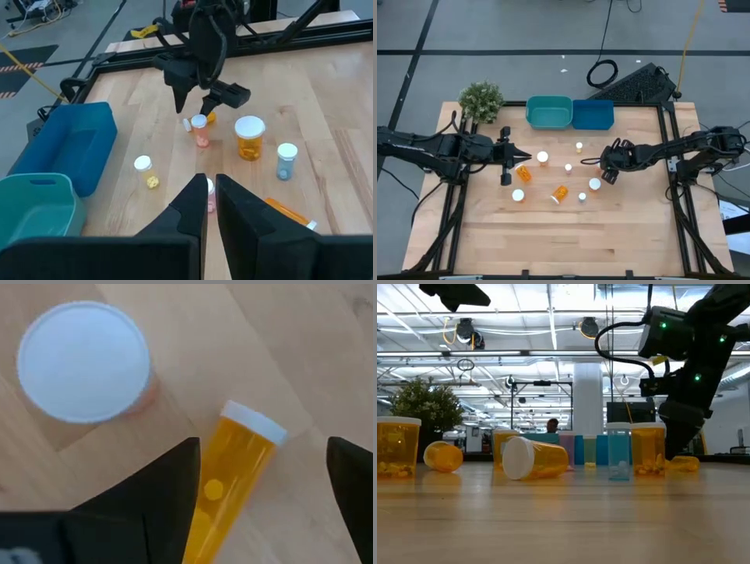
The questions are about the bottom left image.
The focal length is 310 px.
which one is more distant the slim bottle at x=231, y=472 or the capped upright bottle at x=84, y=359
the slim bottle
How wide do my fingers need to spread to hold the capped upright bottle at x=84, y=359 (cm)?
2.6 cm
